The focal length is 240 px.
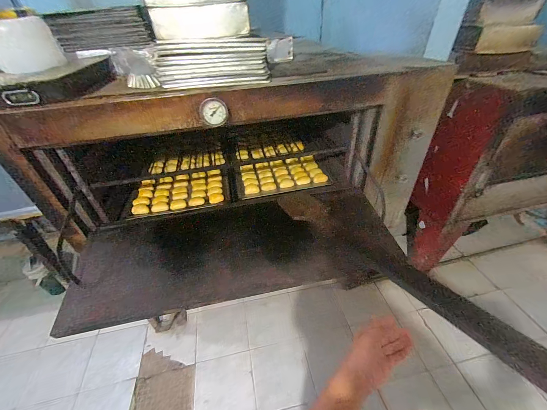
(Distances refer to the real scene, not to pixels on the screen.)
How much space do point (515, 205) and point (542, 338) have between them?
37.96 inches

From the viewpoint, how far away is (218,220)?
109.3 centimetres

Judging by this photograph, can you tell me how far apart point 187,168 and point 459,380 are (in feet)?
6.013

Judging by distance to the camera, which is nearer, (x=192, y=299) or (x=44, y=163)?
(x=44, y=163)

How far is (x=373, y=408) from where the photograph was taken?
1.195m

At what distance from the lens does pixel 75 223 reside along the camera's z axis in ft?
3.044

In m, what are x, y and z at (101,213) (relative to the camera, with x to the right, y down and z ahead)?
(-0.709, 0.034, 1.007)

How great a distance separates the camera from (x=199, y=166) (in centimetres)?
132.2

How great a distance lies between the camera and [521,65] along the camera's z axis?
1158 millimetres

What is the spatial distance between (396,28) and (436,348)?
66.59 inches

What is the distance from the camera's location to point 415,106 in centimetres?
88.2

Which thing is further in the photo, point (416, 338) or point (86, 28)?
point (416, 338)

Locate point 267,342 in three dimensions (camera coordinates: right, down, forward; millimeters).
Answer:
(-37, 803, 1424)

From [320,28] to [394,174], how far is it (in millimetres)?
1254

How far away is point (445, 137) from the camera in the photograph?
4.106 feet

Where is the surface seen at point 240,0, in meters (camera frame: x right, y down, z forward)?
(-0.102, -0.635, 0.755)

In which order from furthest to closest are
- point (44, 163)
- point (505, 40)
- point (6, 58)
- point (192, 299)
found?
point (505, 40), point (192, 299), point (44, 163), point (6, 58)

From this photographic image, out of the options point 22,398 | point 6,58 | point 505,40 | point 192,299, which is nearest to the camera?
point 6,58

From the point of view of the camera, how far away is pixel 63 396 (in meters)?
1.319

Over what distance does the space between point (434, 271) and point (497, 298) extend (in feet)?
1.348

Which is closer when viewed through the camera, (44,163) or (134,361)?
(44,163)

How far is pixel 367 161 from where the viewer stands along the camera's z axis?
1.039 metres

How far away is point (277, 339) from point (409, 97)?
1.378 m
